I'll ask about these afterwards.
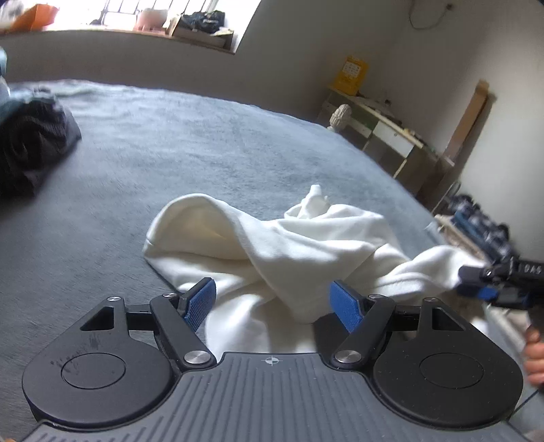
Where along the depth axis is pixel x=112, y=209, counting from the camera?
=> The estimated depth of pixel x=112, y=209 from the camera is 0.239 m.
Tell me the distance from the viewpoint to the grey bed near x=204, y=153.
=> From where the picture was taken, the grey bed near x=204, y=153 is about 0.420 m away.
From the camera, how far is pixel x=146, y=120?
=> The image puts pixel x=146, y=120 at a depth of 0.437 m.
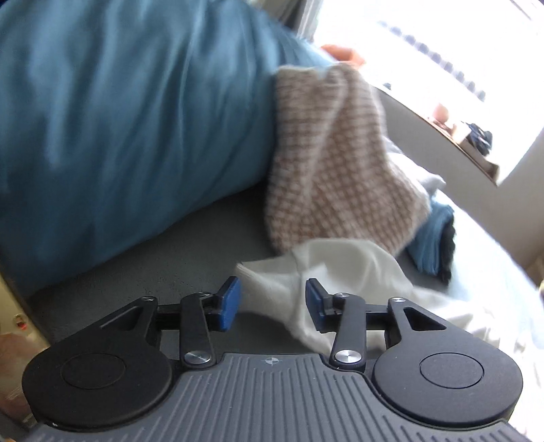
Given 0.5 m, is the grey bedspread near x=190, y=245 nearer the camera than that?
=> yes
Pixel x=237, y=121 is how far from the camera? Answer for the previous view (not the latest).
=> Pixel x=237, y=121 sits 0.614 m from the camera.
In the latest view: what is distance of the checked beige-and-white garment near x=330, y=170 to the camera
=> The checked beige-and-white garment near x=330, y=170 appears at a camera distance of 0.223 m.
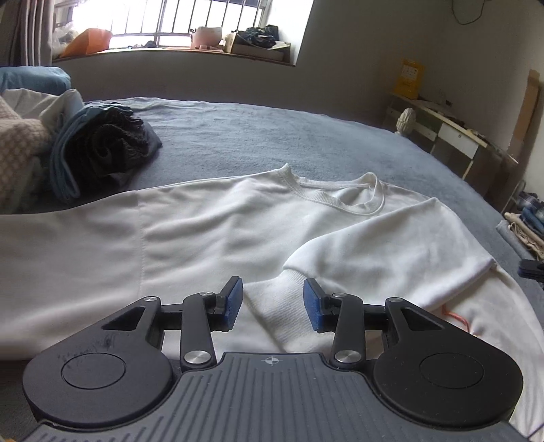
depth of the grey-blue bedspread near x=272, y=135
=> From where the picture was taken, the grey-blue bedspread near x=272, y=135 is about 0.533 m away.
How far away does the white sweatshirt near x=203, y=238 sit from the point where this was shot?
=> The white sweatshirt near x=203, y=238 lies at roughly 0.246 m from the camera.
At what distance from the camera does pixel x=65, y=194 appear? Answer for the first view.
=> Pixel x=65, y=194 lies at roughly 0.220 m from the camera.
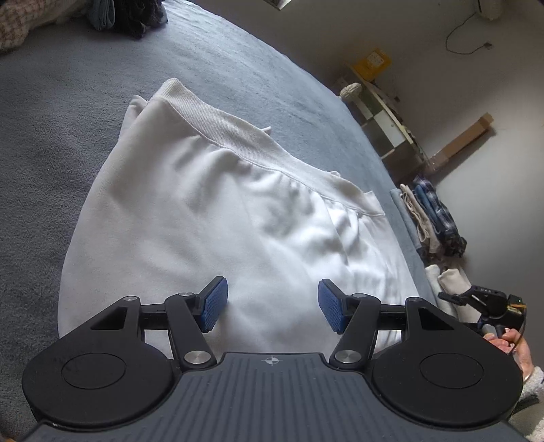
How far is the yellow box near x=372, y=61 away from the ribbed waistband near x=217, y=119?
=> The distance from the yellow box near x=372, y=61 to the ribbed waistband near x=217, y=119 is 1.798 m.
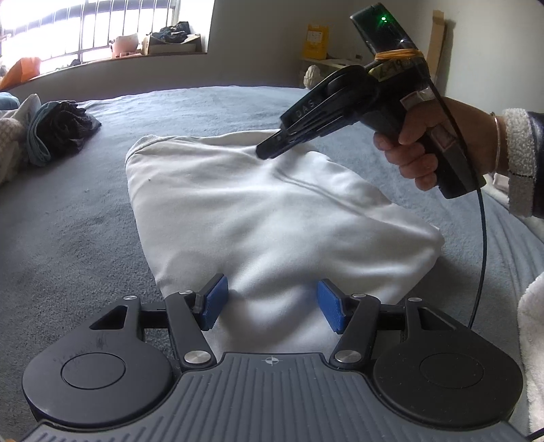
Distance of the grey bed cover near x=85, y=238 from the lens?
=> Measured from the camera, the grey bed cover near x=85, y=238 is 0.194 m away.
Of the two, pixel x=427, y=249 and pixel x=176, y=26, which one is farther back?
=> In this photo, of pixel x=427, y=249 and pixel x=176, y=26, the more distant one is pixel x=176, y=26.
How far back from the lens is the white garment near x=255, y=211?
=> The distance between the lens and the white garment near x=255, y=211 is 0.208 m.
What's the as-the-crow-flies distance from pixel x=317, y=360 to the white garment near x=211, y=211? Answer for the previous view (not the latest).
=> The straight-line distance between pixel x=317, y=360 and the white garment near x=211, y=211 is 0.158 m.
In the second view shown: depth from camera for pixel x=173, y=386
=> The depth of pixel x=173, y=386 is 0.049 m.
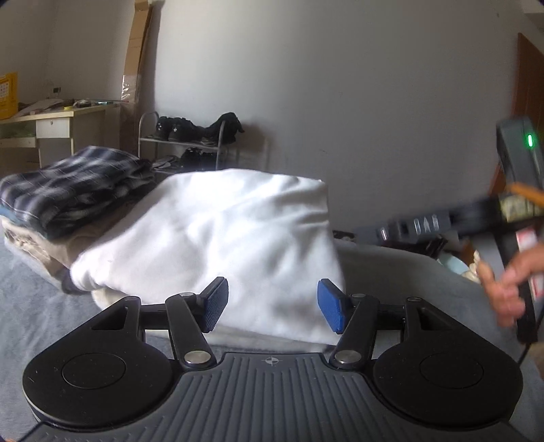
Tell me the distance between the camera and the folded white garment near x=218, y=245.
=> Relative to the camera, the folded white garment near x=218, y=245 sits at a depth of 0.244 m.
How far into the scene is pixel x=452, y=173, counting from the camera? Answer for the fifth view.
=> Pixel x=452, y=173 has a depth from the camera of 0.181 m.
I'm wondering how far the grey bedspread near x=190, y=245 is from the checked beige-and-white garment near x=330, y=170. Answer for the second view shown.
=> Measured in 3D, the distance from the checked beige-and-white garment near x=330, y=170 to the grey bedspread near x=190, y=245 is 0.144 m.
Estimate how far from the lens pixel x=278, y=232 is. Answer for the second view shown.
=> The estimated depth of pixel x=278, y=232 from the camera is 0.231 m.
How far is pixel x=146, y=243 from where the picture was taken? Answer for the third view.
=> Pixel x=146, y=243 sits 0.225 m from the camera.
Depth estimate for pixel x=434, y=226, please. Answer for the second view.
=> The distance between the lens and pixel x=434, y=226 is 0.325 m.
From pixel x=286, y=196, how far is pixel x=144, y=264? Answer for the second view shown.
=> The distance from pixel x=286, y=196 to pixel x=144, y=264 is 0.135 m.
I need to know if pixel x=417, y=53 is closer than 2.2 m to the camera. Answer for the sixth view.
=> yes
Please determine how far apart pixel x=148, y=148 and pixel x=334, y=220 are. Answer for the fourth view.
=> The distance of pixel x=148, y=148 from pixel x=334, y=220 is about 0.244 m.
